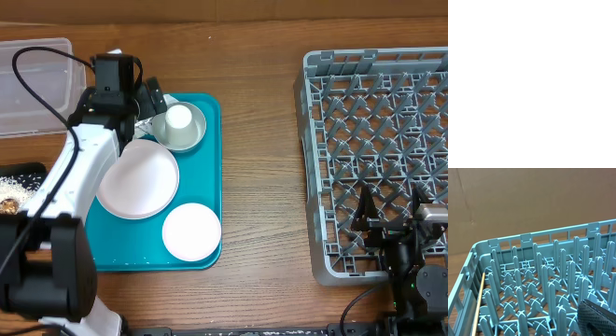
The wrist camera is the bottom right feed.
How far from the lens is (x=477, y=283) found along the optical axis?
359mm

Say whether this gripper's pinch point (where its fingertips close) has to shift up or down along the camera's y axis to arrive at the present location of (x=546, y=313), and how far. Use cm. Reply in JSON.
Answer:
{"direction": "down", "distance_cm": 8.2}

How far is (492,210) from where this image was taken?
55.9 cm

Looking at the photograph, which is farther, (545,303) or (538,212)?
(538,212)

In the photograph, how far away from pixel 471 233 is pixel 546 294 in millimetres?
415

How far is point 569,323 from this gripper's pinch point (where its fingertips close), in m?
0.211

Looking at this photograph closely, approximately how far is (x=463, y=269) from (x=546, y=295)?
17.9 centimetres

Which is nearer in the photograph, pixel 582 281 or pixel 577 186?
pixel 582 281

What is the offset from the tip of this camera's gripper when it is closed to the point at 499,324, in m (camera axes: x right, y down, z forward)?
(-0.042, 0.098, 0.175)

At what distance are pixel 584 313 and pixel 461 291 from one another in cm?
26.1

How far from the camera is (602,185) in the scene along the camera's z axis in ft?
1.934

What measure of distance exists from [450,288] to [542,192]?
1.478 feet

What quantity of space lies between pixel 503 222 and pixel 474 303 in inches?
14.35

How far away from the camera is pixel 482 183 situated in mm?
510

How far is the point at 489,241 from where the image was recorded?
42.5 cm

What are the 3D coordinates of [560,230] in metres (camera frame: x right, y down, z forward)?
(0.077, -0.060, 0.439)

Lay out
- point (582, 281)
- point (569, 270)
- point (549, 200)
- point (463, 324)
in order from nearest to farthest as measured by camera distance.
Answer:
point (463, 324), point (582, 281), point (569, 270), point (549, 200)

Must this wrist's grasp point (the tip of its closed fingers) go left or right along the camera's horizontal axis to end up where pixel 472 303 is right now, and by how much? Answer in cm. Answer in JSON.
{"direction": "left", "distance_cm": 10.4}

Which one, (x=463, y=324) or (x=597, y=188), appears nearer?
(x=463, y=324)

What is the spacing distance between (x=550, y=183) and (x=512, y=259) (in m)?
0.310

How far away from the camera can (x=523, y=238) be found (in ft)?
1.427

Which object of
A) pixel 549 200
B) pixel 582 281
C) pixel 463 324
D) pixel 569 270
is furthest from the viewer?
pixel 549 200

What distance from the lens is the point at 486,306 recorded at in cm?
28.9

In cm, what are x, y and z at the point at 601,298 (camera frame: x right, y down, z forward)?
(13.9, 9.5, 33.5)

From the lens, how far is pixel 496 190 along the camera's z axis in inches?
20.84

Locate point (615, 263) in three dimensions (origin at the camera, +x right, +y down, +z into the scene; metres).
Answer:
(0.205, 0.029, 0.418)

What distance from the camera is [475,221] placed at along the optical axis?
1.855 feet
